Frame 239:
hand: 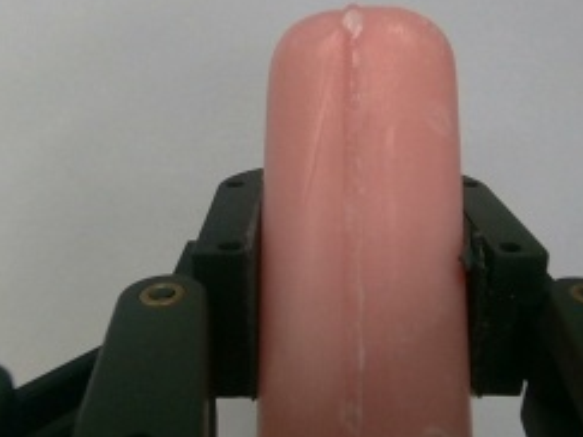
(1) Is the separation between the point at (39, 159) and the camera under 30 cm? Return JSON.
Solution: {"result": true}
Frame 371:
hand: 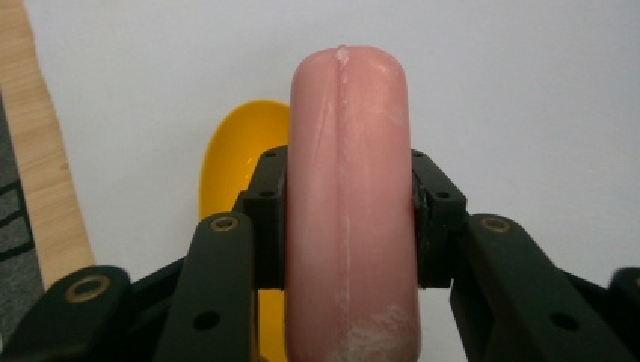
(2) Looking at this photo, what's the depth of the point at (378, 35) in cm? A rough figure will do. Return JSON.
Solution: {"result_cm": 24}
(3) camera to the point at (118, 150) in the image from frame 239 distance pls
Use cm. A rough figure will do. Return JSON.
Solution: {"result_cm": 18}
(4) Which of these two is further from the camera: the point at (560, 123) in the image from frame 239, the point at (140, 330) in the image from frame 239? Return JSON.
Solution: {"result": "point at (560, 123) in the image from frame 239"}
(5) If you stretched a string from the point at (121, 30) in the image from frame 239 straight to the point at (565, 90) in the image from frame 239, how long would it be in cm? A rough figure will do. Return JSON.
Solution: {"result_cm": 17}
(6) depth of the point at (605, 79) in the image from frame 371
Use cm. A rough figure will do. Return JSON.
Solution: {"result_cm": 23}
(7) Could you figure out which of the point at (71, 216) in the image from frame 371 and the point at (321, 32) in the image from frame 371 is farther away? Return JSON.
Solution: {"result": "point at (321, 32) in the image from frame 371"}
